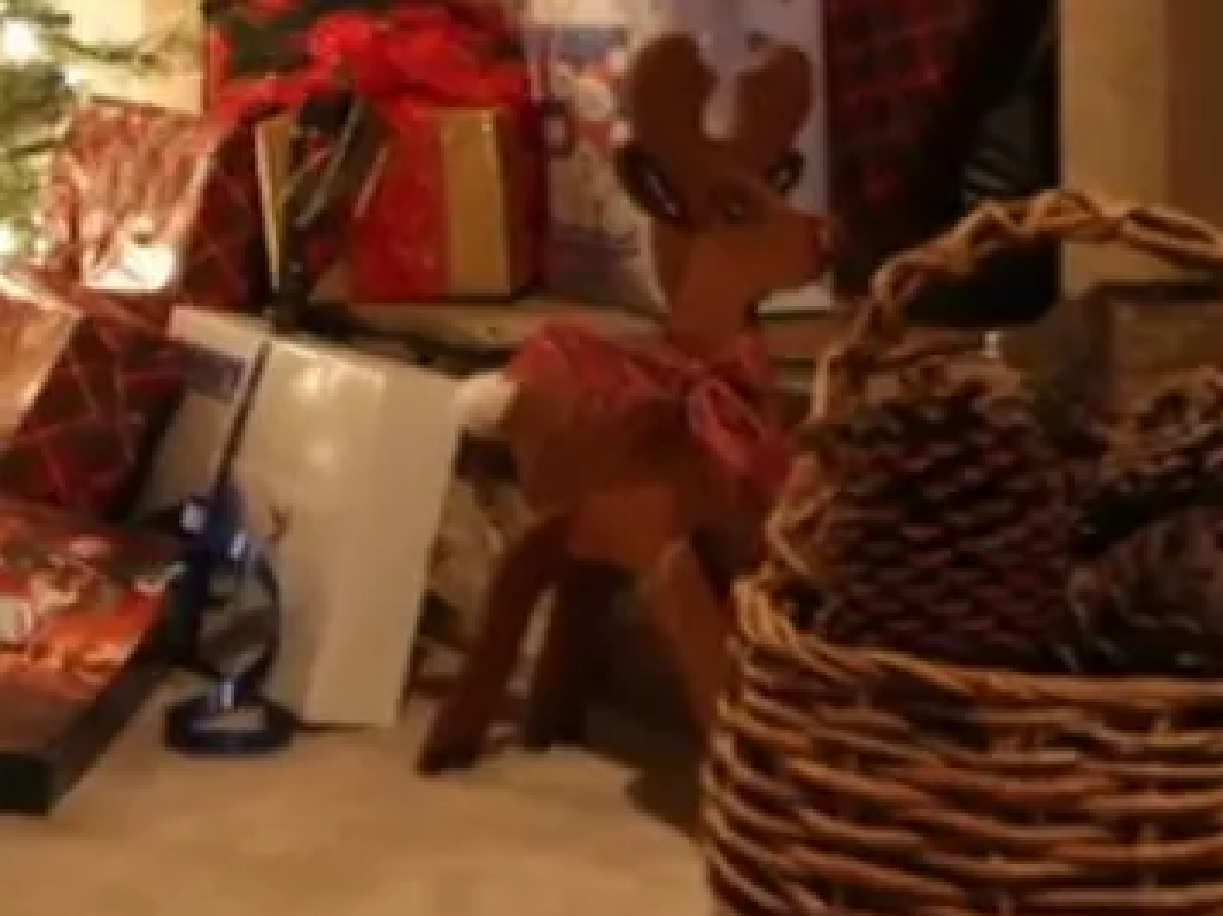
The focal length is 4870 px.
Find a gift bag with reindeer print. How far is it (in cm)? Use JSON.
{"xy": [639, 1], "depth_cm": 380.1}
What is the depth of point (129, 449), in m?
3.635
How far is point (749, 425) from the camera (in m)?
3.144
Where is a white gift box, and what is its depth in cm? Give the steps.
Position in the image: (318, 497)
Edge pixels: (242, 315), (394, 717)
Span in the image = sqrt((394 - 242)**2 + (717 - 315)**2) = 430 px
Actual span ~ 30.4 cm
Distance = focal length * actual span / span in the image = 4870 * 30.4 / 430 = 344.3 cm
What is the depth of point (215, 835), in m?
3.194
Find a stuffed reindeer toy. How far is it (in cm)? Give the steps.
Position in the image: (649, 414)
Edge pixels: (546, 745), (773, 49)
Span in the image = sqrt((773 - 546)**2 + (745 - 49)**2) = 732 px
Actual span ~ 47.9 cm
Distance = focal length * actual span / span in the image = 4870 * 47.9 / 732 = 318.7 cm
